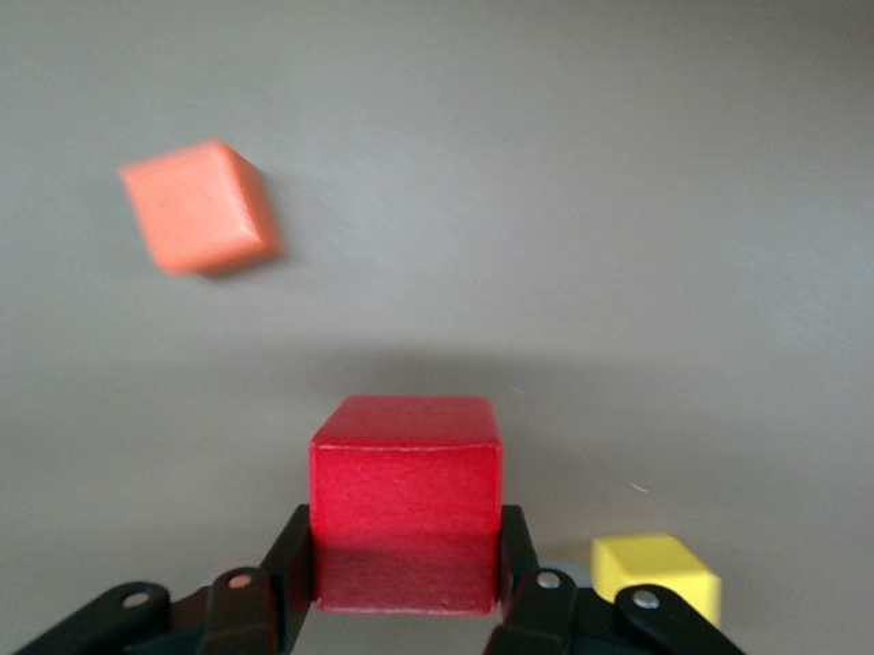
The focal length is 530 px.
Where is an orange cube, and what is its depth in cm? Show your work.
Position in the image: (198, 198)
Opposite edges: (142, 230), (263, 189)
Apparent size = √((263 − 142)² + (230 − 189)²) = 128 px
Physical size ≈ 6.3 cm
Distance = focal length × physical size / apparent size = 530 × 6.3 / 128 = 26.1 cm
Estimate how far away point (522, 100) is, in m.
0.30
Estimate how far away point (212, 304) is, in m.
0.30
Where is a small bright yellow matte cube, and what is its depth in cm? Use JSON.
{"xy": [630, 560], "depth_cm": 30.3}
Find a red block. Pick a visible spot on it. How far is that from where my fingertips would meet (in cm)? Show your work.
Where the fingertips would meet: at (408, 533), depth ≈ 16.4 cm
Red block: at (404, 467), depth ≈ 13.9 cm
Forward = object depth − fingertip depth = 13.9 − 16.4 = -2.5 cm
Right of the fingertips ≈ 0.1 cm
Down from the fingertips ≈ -2.7 cm
Total distance = √(forward² + right² + down²) = √((-2.5)² + 0.1² + (-2.7)²) = 3.7 cm
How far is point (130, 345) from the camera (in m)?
0.30
